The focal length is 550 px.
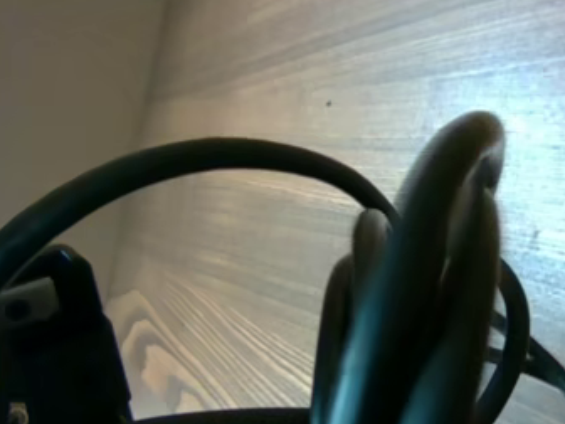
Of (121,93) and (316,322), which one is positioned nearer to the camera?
(316,322)

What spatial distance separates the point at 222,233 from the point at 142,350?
247 mm

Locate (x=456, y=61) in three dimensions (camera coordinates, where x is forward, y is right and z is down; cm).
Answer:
(35.3, 11.5, -9.9)

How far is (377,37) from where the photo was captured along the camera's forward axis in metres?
0.43

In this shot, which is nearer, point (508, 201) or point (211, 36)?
point (508, 201)

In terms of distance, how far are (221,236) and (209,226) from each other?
3.4cm

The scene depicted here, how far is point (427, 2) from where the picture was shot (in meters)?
0.39

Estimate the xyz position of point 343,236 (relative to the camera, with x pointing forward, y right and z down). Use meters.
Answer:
(0.419, 0.048, 0.019)

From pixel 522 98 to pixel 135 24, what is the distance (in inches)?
27.53

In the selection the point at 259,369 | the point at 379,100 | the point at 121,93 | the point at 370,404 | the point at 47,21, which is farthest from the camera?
the point at 121,93

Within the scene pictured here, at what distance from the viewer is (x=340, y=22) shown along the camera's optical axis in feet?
1.56

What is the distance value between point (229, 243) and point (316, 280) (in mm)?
163

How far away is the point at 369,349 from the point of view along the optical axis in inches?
2.59

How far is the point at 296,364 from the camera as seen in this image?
442 millimetres

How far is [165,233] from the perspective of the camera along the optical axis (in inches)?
28.96

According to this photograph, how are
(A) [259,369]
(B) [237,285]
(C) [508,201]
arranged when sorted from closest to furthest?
(C) [508,201] → (A) [259,369] → (B) [237,285]

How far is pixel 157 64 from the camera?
0.88m

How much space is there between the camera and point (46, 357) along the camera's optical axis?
0.15m

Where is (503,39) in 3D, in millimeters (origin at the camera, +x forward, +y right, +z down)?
(324, 135, -105)

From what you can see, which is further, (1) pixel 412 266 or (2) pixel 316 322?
(2) pixel 316 322

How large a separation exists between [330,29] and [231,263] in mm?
247

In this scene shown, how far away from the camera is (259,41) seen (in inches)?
23.59

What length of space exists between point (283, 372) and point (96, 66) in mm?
589
